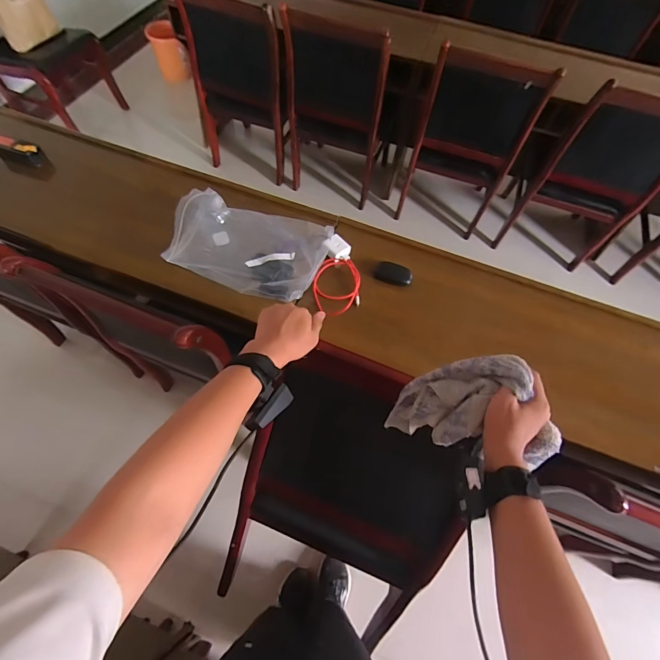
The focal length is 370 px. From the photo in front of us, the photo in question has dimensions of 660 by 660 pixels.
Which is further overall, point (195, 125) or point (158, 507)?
point (195, 125)

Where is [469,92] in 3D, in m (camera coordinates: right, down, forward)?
(0.610, -1.036, 1.602)

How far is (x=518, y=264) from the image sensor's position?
199.0cm

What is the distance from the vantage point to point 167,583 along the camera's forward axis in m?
1.114

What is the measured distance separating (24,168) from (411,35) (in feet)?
5.040

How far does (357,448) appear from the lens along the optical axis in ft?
2.744

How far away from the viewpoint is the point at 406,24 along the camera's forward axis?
1.551 metres

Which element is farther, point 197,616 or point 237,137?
point 237,137

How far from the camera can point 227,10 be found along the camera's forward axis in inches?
64.75

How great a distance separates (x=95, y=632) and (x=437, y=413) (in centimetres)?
42.1

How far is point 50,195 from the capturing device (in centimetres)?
101.0

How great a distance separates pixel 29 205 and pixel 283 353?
103.4 centimetres

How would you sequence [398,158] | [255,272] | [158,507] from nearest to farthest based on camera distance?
1. [158,507]
2. [255,272]
3. [398,158]

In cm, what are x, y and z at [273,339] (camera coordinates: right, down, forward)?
(-7.7, 1.3, 49.8)

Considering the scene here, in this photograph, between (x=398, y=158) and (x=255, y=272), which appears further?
(x=398, y=158)

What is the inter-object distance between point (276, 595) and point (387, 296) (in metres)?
1.001

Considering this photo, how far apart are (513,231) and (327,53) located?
4.049 feet

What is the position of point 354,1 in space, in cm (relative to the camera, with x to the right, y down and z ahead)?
(10.6, -142.3, 159.0)

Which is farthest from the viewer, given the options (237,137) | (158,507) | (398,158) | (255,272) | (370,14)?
(237,137)

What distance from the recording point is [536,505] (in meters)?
0.390

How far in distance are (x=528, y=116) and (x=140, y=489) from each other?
1.732 m

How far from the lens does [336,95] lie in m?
1.799

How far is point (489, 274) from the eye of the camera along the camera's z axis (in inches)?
38.29
